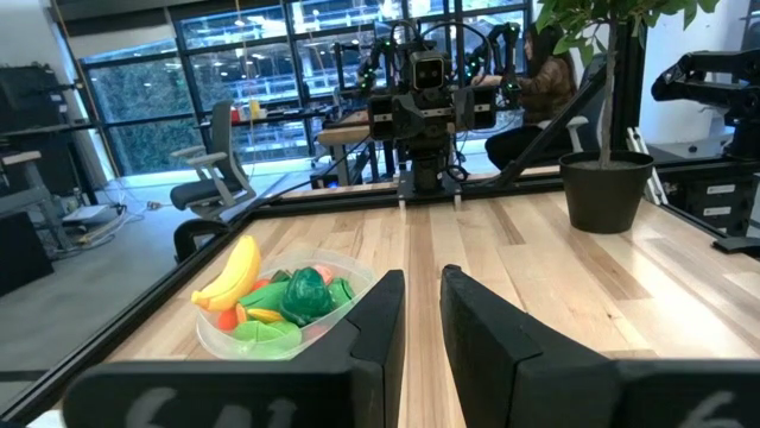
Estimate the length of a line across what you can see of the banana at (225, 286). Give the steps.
Physical size ≈ 8.1 cm
Edge pixels: (205, 310), (258, 249)
Size in the image = √((258 - 205)² + (310 - 249)²) = 81 px
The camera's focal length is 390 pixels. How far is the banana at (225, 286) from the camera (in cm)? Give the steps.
Depth = focal length · physical size / size in the image = 390 · 8.1 / 81 = 39.0 cm
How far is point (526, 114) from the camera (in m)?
2.35
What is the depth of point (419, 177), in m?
0.76
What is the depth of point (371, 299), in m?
0.09
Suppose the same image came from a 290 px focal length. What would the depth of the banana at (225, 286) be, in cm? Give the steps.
Depth = focal length · physical size / size in the image = 290 · 8.1 / 81 = 29.0 cm
